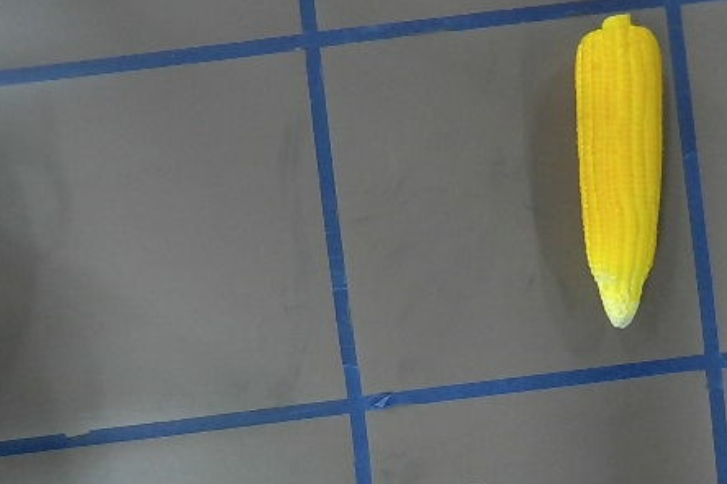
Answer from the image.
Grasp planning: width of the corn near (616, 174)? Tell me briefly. It's about 48 millimeters across.
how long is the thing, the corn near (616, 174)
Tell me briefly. 188 millimeters.
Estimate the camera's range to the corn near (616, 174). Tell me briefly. About 451 millimeters from the camera.
